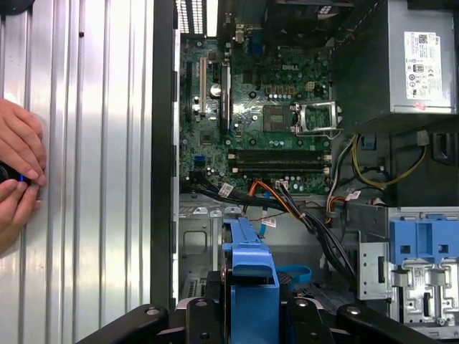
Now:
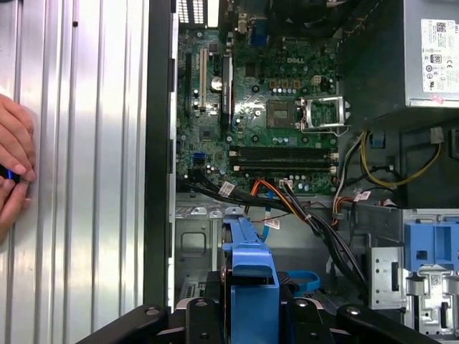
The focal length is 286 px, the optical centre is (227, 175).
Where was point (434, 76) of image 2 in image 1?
[417, 84]
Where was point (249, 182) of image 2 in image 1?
[247, 183]
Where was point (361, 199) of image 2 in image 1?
[351, 198]
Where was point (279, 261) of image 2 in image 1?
[276, 258]
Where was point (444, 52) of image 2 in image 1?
[425, 62]
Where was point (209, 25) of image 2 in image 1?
[208, 35]
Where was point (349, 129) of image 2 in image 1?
[341, 132]
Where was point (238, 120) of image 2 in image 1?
[236, 125]
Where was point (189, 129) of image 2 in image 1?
[190, 133]
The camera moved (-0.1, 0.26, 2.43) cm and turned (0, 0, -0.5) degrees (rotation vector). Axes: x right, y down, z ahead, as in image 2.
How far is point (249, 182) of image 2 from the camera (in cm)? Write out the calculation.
Match in image 1: (247, 183)
Lens distortion: small
Corrected for the turn = (247, 183) rotated by (0, 0, 0.5) degrees = (247, 183)
Parallax in x = 247 − 249 = -2 px, too small to triangulate
Estimated depth ≈ 41.2 cm
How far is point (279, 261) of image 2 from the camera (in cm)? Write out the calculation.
Match in image 1: (276, 258)
Lens distortion: small
Corrected for the turn = (276, 258) rotated by (0, 0, 0.5) degrees = (275, 258)
Parallax in x = 275 − 279 = -4 px, too small to triangulate
Estimated depth ≈ 43.4 cm
